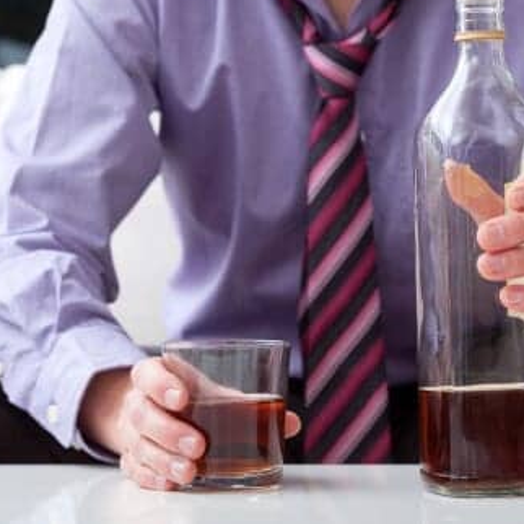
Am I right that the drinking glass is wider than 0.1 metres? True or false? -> False.
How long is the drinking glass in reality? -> 0.09 metres.
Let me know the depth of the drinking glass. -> 1.35 metres.
